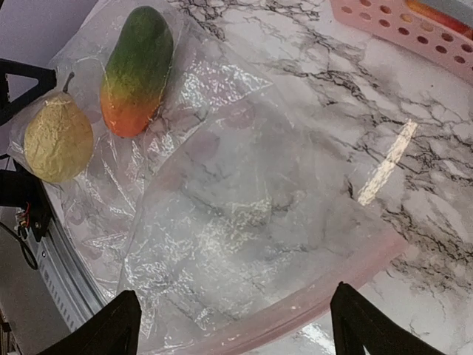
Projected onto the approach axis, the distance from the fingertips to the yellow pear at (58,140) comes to 0.124 m.
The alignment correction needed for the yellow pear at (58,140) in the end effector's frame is 0.158 m left and 0.030 m up.
